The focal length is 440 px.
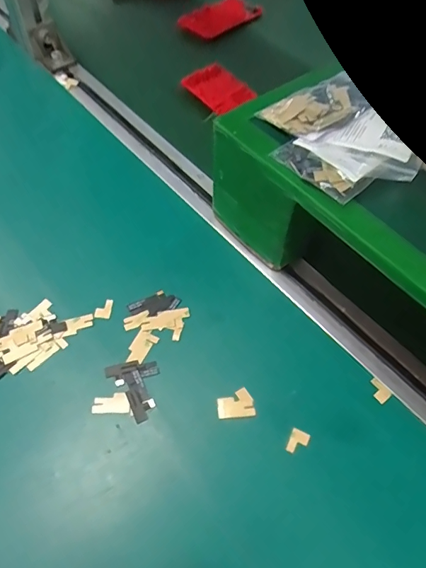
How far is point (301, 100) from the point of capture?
34.3 centimetres

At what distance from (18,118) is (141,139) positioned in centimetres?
38.4

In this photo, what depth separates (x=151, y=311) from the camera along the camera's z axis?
14.43 inches

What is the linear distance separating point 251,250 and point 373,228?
141 mm

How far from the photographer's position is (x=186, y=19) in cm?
59.4

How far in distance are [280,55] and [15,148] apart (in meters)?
0.487

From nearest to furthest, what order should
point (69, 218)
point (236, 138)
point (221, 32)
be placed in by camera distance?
point (236, 138) < point (221, 32) < point (69, 218)

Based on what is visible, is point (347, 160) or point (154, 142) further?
point (154, 142)

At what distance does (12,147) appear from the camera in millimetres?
805

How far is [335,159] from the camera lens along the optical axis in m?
0.302

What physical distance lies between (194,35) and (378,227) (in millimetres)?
464

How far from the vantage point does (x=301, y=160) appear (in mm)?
309

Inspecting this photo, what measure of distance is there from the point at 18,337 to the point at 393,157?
0.309 meters

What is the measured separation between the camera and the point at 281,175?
1.020 ft

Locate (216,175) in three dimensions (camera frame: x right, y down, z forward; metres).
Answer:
(0.003, -0.092, 0.378)

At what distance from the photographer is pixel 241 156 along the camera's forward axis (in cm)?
33.8

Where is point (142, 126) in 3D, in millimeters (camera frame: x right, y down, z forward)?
(-78, -174, 496)

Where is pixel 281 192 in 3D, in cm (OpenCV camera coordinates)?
(4.9, -6.5, 31.5)

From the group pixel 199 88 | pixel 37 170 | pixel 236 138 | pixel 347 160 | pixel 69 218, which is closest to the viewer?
pixel 347 160

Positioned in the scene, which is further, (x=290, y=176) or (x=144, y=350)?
(x=144, y=350)

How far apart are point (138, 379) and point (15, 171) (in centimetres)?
68.6

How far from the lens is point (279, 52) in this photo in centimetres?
67.8

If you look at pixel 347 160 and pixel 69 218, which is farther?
pixel 69 218
